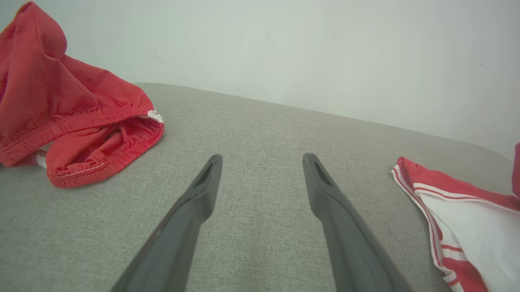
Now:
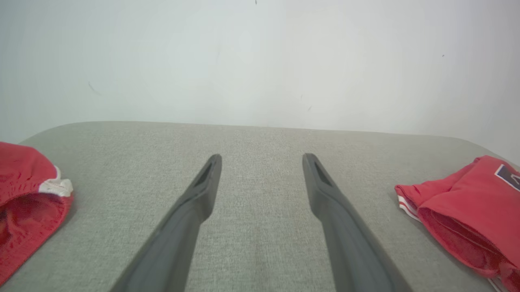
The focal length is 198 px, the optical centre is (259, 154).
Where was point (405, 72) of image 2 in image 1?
[442, 76]
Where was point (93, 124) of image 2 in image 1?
[161, 85]
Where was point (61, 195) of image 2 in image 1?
[160, 121]
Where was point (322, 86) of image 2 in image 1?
[358, 79]
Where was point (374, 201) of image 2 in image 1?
[389, 171]
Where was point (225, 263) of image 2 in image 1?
[270, 184]
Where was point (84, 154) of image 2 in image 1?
[161, 104]
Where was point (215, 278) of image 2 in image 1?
[263, 190]
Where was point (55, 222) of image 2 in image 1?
[153, 140]
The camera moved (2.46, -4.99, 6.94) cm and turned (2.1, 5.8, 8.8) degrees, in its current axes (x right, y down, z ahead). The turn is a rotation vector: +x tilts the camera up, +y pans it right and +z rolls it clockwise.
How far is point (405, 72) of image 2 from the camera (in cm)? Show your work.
In image 1: (442, 76)
Lens distortion: too large to triangulate
Depth by eye ≈ 57.2 cm
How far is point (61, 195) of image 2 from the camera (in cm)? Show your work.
In image 1: (160, 121)
Lens distortion: too large to triangulate
Depth by eye ≈ 17.8 cm
